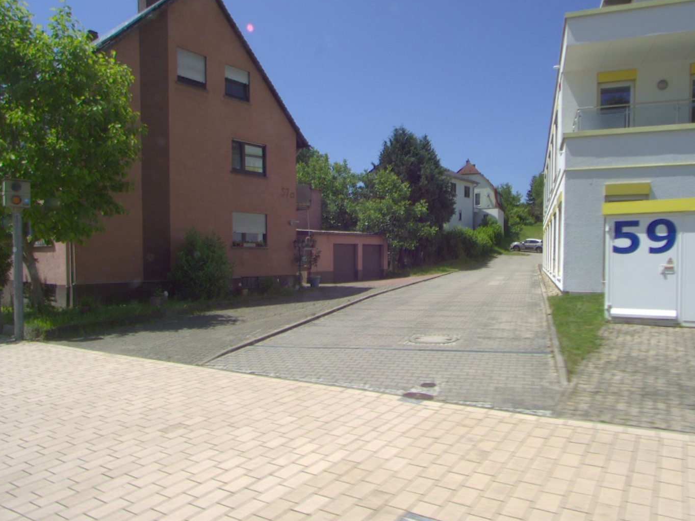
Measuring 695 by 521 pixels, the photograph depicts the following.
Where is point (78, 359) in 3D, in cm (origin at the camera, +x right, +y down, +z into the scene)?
(-443, 157, 834)

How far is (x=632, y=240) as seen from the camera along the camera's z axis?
342 inches

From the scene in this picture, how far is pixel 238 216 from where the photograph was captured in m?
19.8

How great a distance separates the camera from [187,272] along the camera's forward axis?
1679 cm

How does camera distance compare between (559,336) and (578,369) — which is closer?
(578,369)

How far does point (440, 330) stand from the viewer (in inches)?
376

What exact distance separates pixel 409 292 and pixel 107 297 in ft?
32.0

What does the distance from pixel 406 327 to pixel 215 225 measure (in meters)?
11.1

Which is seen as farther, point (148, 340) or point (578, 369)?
point (148, 340)

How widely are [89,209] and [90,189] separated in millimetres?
655

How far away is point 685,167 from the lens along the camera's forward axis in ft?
41.9

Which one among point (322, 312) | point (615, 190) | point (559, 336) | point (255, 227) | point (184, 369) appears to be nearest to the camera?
point (184, 369)

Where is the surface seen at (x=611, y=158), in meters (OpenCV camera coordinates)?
(7.13, -2.64, 13.38)

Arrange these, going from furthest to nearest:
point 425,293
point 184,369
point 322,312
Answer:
point 425,293 > point 322,312 > point 184,369

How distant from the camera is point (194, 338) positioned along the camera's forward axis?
10.0m

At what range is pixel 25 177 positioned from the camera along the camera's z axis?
11.7 m

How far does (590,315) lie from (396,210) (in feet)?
72.1

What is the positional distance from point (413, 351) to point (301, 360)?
5.72 ft

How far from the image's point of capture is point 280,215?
2134 cm

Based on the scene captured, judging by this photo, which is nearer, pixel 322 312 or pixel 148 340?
pixel 148 340

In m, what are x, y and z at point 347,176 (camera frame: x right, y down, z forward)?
(0.02, -6.17, 38.68)

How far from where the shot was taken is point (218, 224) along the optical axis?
19036mm

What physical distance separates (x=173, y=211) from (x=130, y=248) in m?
1.98
